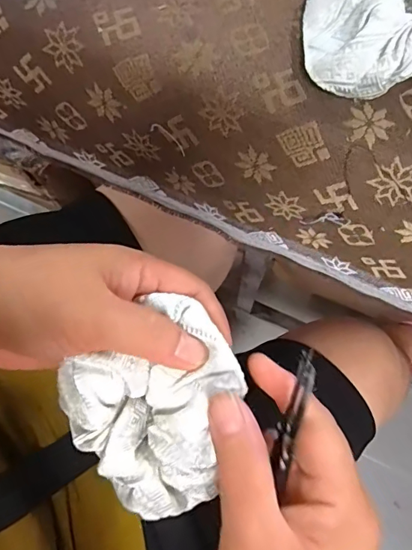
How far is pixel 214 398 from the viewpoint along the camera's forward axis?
183 millimetres

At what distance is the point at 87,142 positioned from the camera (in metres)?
0.300

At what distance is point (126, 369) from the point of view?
0.206m

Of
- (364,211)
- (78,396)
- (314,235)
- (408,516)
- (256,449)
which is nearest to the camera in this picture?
(256,449)

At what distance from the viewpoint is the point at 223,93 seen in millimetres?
220

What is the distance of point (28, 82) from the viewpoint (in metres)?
0.267

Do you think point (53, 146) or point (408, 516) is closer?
point (53, 146)

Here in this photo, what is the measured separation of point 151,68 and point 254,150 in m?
0.068

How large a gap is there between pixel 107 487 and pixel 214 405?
0.149 meters

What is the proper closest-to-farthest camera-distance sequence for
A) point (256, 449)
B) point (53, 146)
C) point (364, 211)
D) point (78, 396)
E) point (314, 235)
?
point (256, 449)
point (78, 396)
point (364, 211)
point (314, 235)
point (53, 146)

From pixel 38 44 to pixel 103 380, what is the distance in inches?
7.19

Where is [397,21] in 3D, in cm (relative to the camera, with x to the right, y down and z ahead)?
(8.3, -11.0, 18.4)

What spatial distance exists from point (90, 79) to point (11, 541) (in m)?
0.242

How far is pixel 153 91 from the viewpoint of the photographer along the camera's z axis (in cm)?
23.3

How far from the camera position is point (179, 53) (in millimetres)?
226

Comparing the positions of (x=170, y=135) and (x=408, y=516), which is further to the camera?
(x=408, y=516)

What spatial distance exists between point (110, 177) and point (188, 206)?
6.2 centimetres

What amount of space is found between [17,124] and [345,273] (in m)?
0.247

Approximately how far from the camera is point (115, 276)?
20.6cm

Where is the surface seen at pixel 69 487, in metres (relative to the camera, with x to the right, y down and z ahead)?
(-0.079, 0.122, 0.275)

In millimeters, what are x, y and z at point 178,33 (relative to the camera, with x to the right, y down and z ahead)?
(-15, -127, 230)

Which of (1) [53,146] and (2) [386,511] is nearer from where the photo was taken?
(1) [53,146]

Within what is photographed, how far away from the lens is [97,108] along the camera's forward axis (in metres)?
0.259
